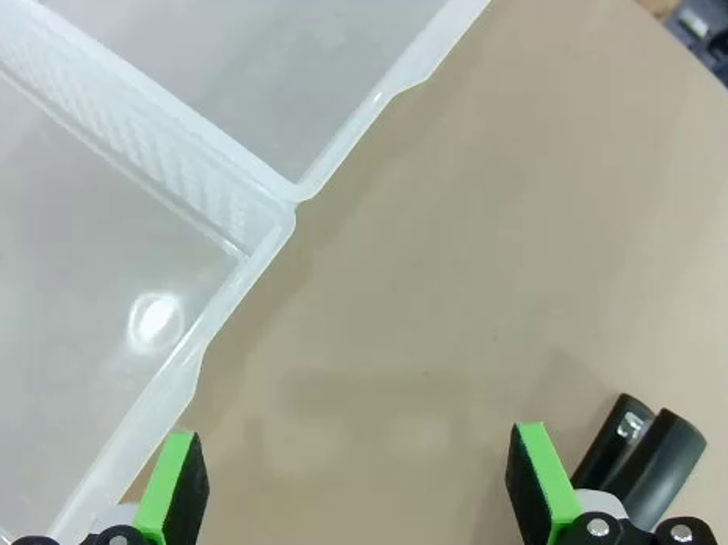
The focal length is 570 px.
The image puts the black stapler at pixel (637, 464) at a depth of 230 millimeters.
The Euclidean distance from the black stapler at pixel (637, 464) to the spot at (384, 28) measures 255 millimeters.
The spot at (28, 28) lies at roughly 192 millimeters from the camera.
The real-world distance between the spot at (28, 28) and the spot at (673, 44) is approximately 387 millimeters.
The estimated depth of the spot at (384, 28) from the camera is 288 millimeters.
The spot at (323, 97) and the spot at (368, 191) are 54 millimeters apart.
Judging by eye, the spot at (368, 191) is 274 millimeters from the camera.
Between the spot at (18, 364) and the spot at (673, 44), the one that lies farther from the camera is the spot at (673, 44).
